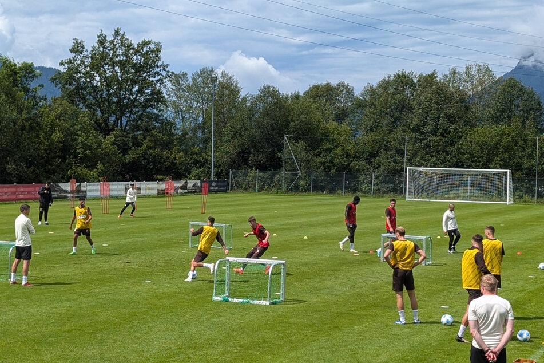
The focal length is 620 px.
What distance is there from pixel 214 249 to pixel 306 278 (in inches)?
258

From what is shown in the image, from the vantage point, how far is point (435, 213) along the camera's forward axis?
40.7 metres

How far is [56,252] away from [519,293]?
1472 cm

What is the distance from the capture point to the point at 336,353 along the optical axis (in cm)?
1019

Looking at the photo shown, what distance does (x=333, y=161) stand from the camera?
7231 cm

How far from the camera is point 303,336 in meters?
11.2

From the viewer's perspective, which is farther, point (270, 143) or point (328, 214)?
point (270, 143)

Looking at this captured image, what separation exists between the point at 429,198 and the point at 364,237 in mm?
32190

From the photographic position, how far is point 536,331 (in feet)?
38.9

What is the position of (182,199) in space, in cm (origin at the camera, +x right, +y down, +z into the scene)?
(-764, 154, 5288)

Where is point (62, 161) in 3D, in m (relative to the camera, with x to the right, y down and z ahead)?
(-22.44, -2.17, 66.06)

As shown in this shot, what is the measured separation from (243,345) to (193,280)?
20.3ft

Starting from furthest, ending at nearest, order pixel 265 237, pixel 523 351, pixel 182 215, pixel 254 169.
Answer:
pixel 254 169 > pixel 182 215 > pixel 265 237 > pixel 523 351

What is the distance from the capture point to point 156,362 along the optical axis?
379 inches

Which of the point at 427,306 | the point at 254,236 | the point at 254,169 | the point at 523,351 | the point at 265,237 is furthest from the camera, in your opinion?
the point at 254,169

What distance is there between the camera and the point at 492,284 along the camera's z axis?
7301mm

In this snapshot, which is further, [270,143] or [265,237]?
[270,143]

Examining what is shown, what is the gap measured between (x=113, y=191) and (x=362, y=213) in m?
25.1

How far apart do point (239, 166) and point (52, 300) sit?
198 ft

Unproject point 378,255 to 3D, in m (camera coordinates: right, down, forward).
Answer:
(3.43, 2.37, 19.94)

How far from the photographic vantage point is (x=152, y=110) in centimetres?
7950

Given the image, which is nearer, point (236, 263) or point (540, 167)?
point (236, 263)

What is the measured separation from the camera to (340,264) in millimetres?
19578
